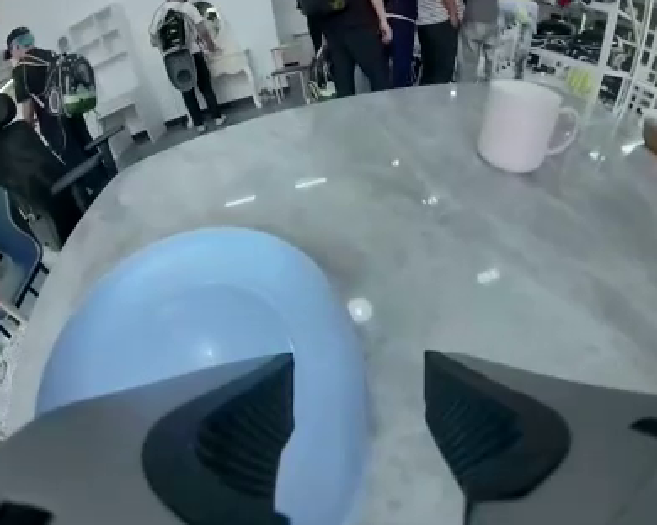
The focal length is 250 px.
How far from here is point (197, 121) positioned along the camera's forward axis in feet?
8.844

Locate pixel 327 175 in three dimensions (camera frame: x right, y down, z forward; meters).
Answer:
(-0.002, -0.103, 0.291)

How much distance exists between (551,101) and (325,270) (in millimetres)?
279

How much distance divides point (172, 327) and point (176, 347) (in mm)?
20

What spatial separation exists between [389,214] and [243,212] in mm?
159

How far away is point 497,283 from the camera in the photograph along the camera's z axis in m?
0.167

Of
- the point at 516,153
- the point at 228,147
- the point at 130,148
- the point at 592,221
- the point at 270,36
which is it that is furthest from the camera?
the point at 130,148

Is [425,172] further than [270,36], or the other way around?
[270,36]

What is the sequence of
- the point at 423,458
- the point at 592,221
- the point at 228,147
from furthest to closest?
the point at 228,147
the point at 592,221
the point at 423,458

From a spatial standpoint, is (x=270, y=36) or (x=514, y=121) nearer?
(x=514, y=121)

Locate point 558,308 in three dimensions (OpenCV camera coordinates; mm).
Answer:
(165, 39, 142)

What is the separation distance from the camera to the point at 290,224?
24.8 cm

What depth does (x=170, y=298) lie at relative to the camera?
0.709 feet

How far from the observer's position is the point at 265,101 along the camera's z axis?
2.979 meters

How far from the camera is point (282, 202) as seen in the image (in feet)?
0.894

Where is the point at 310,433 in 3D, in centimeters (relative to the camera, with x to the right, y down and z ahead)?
(-1.1, 9.3, 12.7)

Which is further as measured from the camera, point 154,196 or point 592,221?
point 154,196

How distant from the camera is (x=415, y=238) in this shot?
209 millimetres

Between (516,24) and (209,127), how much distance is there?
10.767ft

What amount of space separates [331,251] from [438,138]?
245mm

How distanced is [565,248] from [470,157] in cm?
16.5

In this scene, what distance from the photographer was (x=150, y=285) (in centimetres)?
22.5

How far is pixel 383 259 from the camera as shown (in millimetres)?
201
